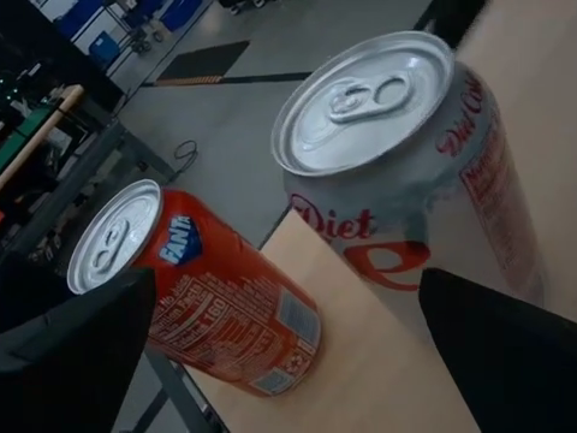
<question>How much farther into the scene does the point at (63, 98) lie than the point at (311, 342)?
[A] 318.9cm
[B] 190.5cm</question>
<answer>B</answer>
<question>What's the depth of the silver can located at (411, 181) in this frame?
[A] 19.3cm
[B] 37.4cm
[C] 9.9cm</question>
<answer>C</answer>
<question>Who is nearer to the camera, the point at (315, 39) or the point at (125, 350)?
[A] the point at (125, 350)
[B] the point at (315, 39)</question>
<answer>A</answer>
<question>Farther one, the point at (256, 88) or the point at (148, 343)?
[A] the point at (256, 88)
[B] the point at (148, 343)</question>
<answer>A</answer>
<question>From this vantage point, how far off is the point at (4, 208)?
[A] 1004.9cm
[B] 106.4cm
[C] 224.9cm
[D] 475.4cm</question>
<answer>C</answer>
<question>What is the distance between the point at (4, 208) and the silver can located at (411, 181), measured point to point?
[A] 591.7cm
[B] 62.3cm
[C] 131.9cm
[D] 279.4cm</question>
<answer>D</answer>
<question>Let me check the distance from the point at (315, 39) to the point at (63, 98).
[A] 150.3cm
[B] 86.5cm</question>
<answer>A</answer>
